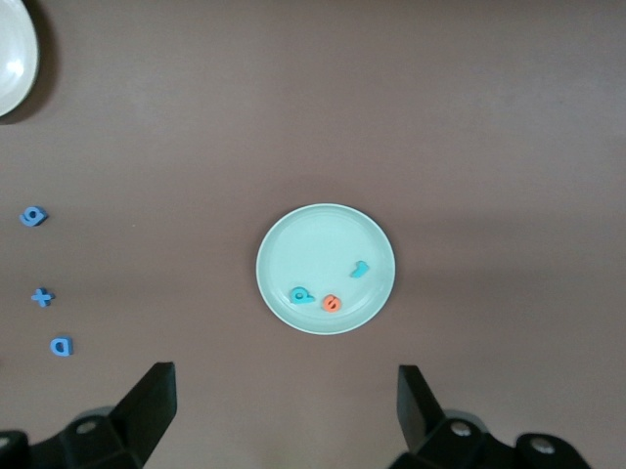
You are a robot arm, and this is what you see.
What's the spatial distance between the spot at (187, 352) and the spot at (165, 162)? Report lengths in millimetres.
About 299 mm

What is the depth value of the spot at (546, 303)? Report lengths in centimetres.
About 57.5 cm

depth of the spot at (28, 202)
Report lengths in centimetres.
About 55.0 cm

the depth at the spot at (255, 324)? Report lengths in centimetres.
About 59.1 cm

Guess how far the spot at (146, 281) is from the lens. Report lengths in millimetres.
About 577 mm

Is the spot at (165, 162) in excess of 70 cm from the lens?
No

